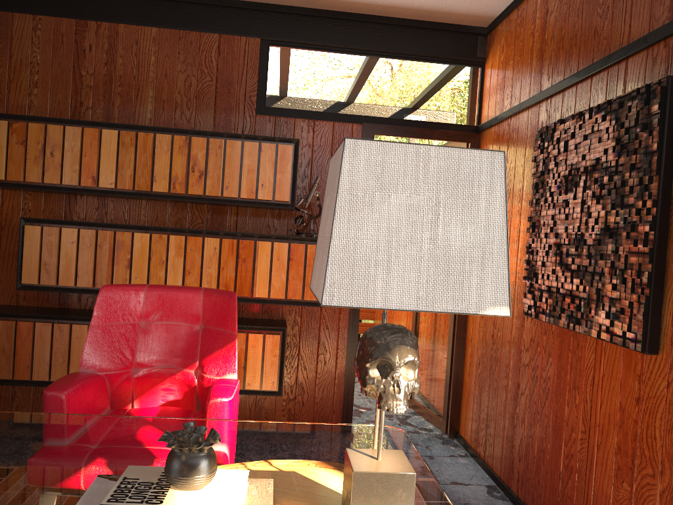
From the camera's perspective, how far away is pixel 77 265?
3.12m

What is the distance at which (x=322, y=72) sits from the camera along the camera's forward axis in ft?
11.7

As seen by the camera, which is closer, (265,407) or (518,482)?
(518,482)

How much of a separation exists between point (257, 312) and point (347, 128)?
4.09 feet

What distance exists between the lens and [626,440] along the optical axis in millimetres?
1977

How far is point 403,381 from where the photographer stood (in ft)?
3.45

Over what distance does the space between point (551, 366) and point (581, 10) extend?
1533 millimetres

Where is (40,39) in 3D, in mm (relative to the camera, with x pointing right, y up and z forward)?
(-1713, 1230, 3372)

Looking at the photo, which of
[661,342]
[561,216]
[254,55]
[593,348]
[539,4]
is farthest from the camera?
[254,55]

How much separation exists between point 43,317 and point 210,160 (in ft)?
4.04

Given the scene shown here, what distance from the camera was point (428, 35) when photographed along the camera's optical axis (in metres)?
3.60

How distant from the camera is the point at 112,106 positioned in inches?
135

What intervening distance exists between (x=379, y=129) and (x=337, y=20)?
70 centimetres

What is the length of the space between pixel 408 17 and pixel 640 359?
247cm

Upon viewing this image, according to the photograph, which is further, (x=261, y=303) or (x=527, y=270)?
(x=261, y=303)

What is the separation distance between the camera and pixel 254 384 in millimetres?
3237

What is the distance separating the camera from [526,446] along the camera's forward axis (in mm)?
2721

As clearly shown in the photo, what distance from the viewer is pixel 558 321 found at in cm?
236

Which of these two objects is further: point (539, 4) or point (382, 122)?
point (382, 122)

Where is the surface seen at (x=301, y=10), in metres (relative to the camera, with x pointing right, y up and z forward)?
(-0.21, 1.45, 3.50)

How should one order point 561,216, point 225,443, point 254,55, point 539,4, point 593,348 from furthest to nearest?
point 254,55 > point 539,4 > point 561,216 > point 593,348 > point 225,443

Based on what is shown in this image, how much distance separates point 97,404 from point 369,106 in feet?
7.64

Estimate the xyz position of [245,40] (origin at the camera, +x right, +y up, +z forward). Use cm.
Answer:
(-55, 127, 349)
